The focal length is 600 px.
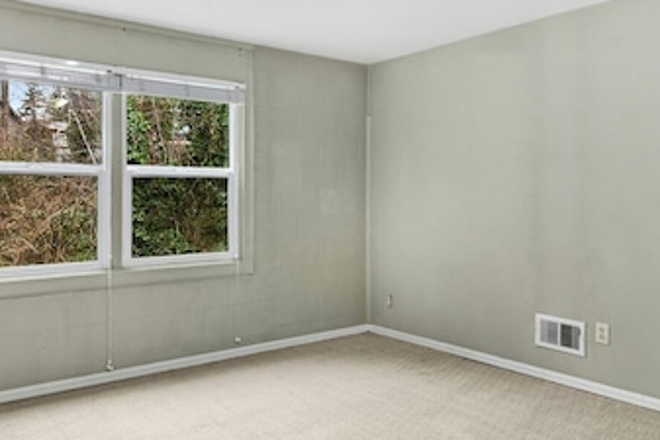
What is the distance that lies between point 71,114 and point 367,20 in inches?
77.4

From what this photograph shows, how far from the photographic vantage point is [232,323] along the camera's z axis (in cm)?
436

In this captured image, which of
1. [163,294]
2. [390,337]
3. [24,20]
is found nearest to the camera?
[24,20]

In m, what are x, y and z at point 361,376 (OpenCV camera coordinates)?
(0.19, 1.00, 3.98)

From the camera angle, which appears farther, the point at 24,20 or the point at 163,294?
the point at 163,294

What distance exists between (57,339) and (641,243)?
3400 millimetres

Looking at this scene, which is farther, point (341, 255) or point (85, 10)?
point (341, 255)

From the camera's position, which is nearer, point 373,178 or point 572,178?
point 572,178

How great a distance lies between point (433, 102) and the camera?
4.61m

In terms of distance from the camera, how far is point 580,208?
3.78 metres

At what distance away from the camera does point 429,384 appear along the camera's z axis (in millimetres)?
3844

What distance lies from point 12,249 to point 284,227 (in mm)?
1943

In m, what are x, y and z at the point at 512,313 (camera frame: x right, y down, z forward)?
(1.20, 0.62, 4.16)

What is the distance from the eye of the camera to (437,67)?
180 inches

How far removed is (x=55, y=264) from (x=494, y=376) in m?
2.84

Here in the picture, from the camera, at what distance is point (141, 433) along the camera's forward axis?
9.78ft

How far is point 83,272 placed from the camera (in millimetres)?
3650

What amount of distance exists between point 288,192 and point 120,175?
53.5 inches

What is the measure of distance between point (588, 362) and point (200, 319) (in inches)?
97.3

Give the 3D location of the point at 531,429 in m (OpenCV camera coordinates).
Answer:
(1.00, 1.04, 3.18)

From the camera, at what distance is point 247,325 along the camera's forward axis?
445cm

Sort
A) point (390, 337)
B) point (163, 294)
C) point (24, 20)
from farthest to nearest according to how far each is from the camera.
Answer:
point (390, 337) → point (163, 294) → point (24, 20)

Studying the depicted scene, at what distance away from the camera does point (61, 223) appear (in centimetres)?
360
